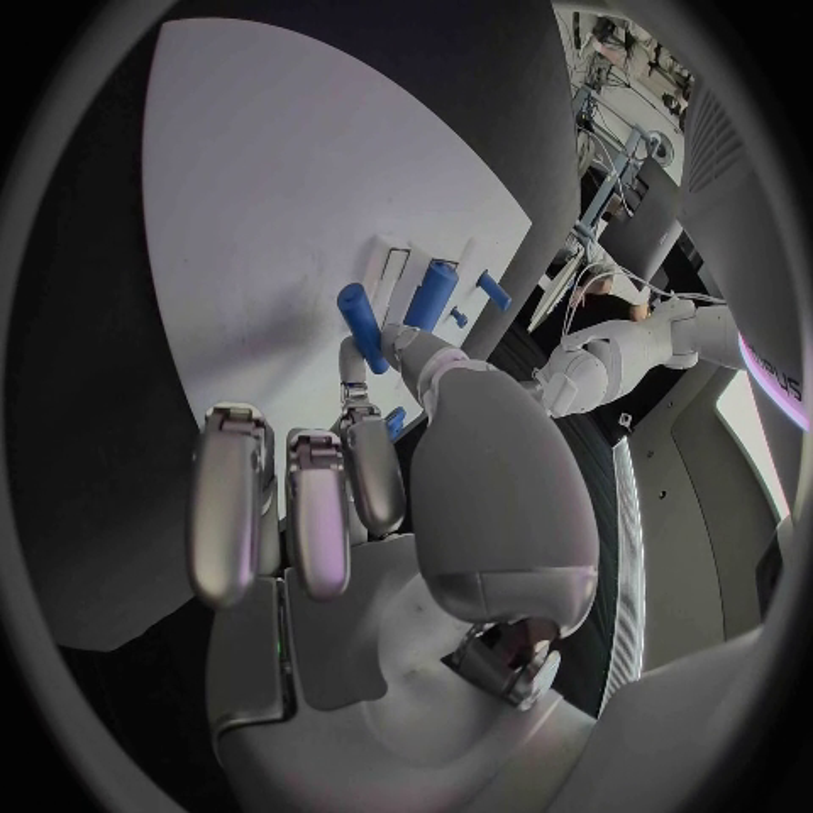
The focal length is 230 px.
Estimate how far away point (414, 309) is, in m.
0.171
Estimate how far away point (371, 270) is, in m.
0.135
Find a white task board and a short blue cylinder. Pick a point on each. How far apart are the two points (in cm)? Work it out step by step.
White task board: pixel (229, 249), depth ≈ 7.0 cm
Short blue cylinder: pixel (439, 283), depth ≈ 15.4 cm
Offset in the image plane ≈ 10.0 cm
Depth offset = 15.4 - 7.0 = 8.4 cm
Total distance = √(offset in the image plane² + depth offset²) = √(10.0² + 8.4²) = 13.1 cm
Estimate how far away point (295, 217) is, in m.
0.084
